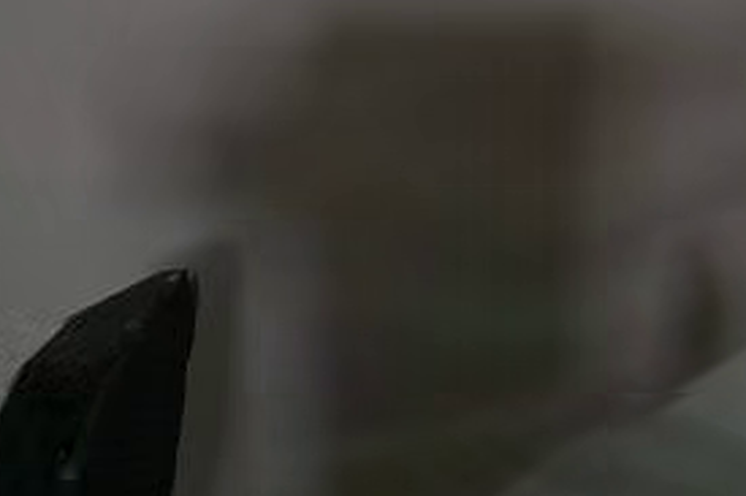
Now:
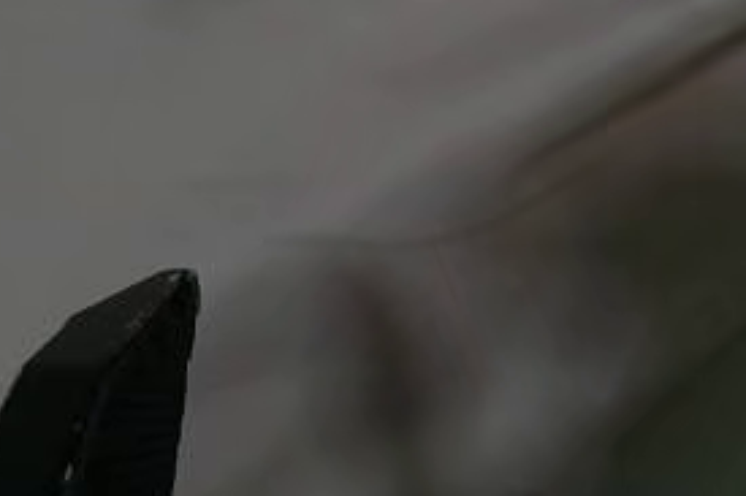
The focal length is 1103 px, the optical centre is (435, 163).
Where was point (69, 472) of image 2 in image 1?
on the gripper
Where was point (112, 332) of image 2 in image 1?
on the gripper
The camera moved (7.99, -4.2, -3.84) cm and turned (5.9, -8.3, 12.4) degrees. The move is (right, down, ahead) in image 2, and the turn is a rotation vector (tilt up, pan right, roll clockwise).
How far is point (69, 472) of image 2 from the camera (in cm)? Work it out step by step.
Match in image 1: it moves with the camera, so can't triangulate
Depth by eye ≈ 7.8 cm
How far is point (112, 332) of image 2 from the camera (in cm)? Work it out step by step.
Match in image 1: it moves with the camera, so can't triangulate
Depth by eye ≈ 9.4 cm
